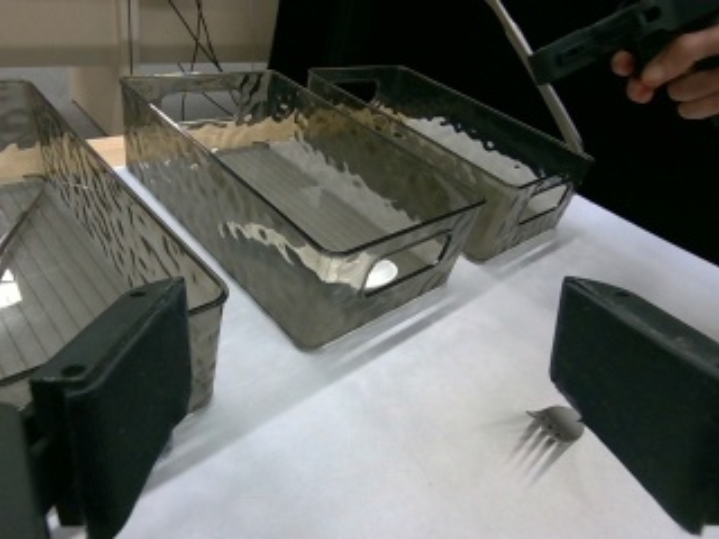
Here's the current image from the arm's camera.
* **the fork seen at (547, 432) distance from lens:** 29.4 cm
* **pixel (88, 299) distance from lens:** 28.4 cm
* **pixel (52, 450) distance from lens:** 6.1 cm
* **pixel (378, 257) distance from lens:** 28.3 cm
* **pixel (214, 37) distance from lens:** 160.3 cm
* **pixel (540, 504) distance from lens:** 25.5 cm
